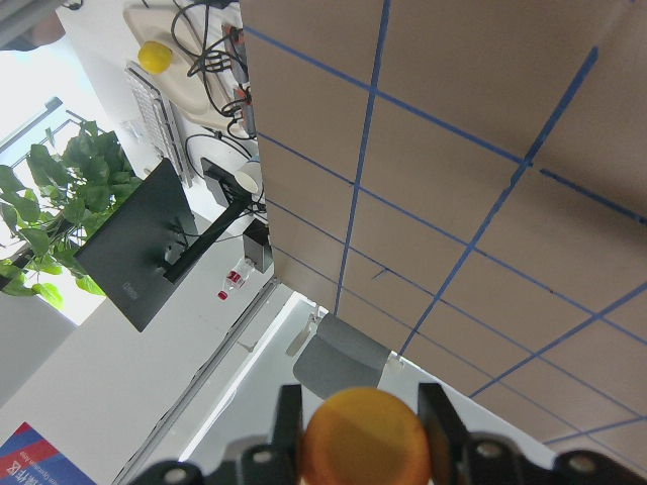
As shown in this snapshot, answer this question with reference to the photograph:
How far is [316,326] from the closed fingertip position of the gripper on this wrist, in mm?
2428

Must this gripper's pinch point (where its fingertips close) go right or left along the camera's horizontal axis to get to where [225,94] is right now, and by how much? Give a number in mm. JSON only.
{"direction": "left", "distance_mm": 221}

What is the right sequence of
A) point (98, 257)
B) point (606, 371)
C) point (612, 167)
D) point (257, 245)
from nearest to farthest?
1. point (612, 167)
2. point (606, 371)
3. point (98, 257)
4. point (257, 245)

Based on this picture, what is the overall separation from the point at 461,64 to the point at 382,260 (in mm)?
563

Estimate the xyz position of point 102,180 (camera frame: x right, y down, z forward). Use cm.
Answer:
(-130.9, -36.6, 276.0)

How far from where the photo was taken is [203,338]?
2.565 metres

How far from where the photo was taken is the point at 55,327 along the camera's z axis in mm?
2650

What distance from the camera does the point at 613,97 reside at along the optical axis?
50.7 cm

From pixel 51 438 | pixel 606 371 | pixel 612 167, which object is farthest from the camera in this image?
pixel 51 438

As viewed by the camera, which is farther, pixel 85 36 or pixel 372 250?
pixel 85 36

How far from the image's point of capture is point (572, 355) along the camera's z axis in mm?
936

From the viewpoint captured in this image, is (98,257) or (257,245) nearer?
(98,257)

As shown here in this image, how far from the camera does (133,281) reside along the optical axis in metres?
1.231

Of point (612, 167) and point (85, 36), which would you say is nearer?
point (612, 167)

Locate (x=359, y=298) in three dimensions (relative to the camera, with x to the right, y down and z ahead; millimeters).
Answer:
(95, 158, 1324)

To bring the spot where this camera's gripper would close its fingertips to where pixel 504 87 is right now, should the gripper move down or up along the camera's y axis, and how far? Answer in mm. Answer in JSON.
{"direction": "up", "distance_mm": 246}

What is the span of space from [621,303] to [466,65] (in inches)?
18.33

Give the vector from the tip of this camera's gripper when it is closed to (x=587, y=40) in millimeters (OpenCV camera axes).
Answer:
(256, -264, 318)

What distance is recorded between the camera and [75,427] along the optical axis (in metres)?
2.370

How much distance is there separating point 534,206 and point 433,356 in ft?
2.460

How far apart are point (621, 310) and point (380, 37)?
57.3 centimetres

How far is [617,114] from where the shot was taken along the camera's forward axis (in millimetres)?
519

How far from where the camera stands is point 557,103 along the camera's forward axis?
548mm

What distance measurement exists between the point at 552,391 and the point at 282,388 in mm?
1143

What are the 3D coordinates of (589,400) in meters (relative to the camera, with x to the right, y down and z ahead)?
(0.586, 0.351, 1.038)

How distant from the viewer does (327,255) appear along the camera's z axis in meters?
1.216

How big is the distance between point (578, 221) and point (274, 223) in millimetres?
763
